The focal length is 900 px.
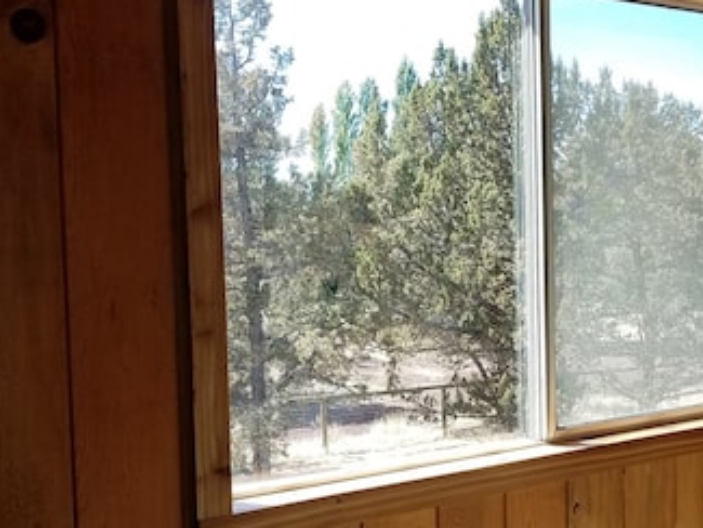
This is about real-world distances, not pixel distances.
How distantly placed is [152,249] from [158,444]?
319 millimetres

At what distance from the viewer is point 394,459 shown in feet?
5.91

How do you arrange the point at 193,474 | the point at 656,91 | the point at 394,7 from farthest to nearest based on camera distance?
the point at 656,91 > the point at 394,7 > the point at 193,474

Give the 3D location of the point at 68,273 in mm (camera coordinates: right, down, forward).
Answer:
(-430, 17, 1460)

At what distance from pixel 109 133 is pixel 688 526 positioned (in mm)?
1575

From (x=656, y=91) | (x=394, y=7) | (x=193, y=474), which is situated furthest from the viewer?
(x=656, y=91)

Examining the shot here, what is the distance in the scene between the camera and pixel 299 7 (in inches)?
66.7

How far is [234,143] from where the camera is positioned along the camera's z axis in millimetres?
1628

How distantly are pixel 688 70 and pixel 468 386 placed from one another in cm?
99

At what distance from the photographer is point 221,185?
1591 mm

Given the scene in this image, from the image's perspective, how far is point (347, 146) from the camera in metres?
1.74

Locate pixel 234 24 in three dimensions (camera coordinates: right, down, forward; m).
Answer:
(-0.20, -0.41, 1.63)

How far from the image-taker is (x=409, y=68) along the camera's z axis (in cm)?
180

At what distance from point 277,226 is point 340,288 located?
0.17 m

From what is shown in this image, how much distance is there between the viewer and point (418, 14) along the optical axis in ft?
5.97

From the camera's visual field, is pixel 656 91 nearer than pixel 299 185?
No

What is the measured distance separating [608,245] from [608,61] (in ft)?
1.39

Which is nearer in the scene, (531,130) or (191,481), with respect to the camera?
(191,481)

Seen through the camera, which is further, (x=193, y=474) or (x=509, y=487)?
(x=509, y=487)

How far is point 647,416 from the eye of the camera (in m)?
2.09

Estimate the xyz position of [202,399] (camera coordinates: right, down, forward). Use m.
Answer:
(-0.24, 0.22, 1.52)

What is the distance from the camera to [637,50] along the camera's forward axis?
6.85ft

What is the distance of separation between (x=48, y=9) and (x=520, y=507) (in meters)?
1.26
